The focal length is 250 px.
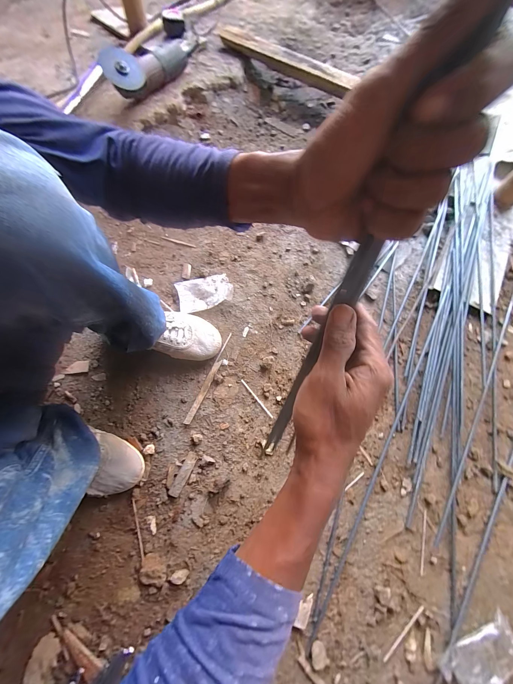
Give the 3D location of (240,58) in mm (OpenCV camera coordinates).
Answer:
(-51, -907, 797)

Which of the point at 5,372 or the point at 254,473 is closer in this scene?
the point at 5,372

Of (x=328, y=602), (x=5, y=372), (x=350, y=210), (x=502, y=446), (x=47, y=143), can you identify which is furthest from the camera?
(x=502, y=446)

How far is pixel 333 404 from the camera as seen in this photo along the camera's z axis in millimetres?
193

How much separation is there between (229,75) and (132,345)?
0.898 m

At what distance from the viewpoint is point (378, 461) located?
1.699 ft

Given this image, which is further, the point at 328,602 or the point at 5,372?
the point at 328,602

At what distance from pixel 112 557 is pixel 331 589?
41.0cm

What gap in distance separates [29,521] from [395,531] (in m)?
0.574

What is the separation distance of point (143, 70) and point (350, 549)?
117.4 centimetres

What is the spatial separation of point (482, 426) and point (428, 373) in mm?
150

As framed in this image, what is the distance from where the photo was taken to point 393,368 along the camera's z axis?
1.897 feet

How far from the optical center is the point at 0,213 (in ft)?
0.484

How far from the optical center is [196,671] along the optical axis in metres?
0.152

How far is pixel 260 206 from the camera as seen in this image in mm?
226

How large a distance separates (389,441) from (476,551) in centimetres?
23.2

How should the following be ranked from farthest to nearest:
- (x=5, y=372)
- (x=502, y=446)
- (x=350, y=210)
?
(x=502, y=446) > (x=5, y=372) > (x=350, y=210)

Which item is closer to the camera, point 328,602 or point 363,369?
point 363,369

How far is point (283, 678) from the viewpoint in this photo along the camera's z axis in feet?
1.367

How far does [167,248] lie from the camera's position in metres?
0.659

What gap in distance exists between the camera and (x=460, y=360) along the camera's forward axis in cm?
57.4

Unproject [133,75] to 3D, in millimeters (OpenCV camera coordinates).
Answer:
(-306, -663, 618)

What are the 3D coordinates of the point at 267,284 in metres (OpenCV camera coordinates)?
(0.027, -0.147, 0.636)
